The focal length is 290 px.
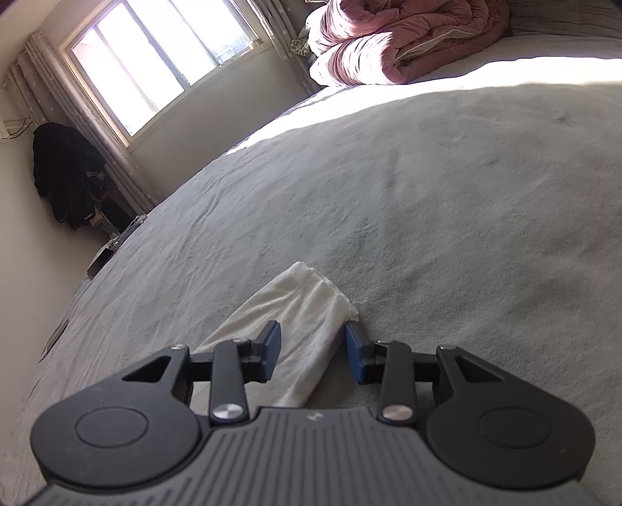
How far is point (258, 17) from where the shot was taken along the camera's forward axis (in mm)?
1445

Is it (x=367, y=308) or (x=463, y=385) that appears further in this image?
(x=367, y=308)

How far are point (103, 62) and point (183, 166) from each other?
1.280 m

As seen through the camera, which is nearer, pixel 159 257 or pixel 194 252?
pixel 194 252

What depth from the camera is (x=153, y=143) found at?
1880mm

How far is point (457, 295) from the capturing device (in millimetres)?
132

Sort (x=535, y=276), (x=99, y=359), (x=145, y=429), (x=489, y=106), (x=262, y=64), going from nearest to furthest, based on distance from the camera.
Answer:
1. (x=145, y=429)
2. (x=535, y=276)
3. (x=489, y=106)
4. (x=99, y=359)
5. (x=262, y=64)

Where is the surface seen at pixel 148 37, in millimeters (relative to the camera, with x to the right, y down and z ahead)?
(-1303, -1747, 1499)

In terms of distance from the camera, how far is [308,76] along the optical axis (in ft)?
5.466

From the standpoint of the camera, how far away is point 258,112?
192.4 cm

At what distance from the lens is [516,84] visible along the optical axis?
0.258m

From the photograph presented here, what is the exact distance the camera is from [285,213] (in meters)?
0.312

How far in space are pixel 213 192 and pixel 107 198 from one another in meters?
1.923

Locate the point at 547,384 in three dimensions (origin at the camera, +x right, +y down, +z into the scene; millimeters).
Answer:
(91, 48, 76)

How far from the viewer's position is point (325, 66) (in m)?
0.778

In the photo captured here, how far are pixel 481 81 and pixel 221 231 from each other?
0.445 metres

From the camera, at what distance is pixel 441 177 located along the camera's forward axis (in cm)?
20.8

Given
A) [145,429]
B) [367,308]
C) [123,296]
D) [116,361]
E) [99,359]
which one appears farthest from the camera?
[123,296]

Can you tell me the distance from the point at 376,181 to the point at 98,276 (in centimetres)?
110.7

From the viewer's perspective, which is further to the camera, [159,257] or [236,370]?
[159,257]

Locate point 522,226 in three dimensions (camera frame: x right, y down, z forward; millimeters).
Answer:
(119, -19, 133)

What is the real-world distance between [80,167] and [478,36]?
2.345 meters

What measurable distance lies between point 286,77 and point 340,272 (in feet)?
6.875
